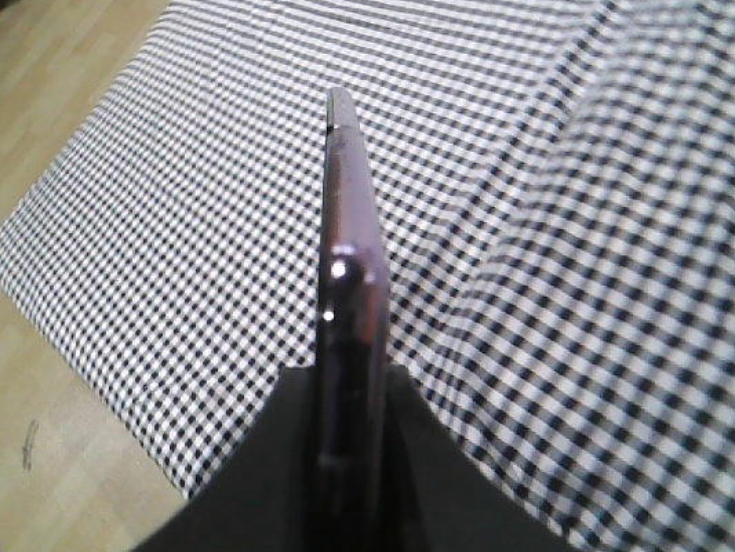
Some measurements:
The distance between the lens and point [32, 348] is 194.8 centimetres.
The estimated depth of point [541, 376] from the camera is 55.9 centimetres.
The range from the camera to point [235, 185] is 99.0 centimetres.
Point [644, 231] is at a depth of 56.2 centimetres.
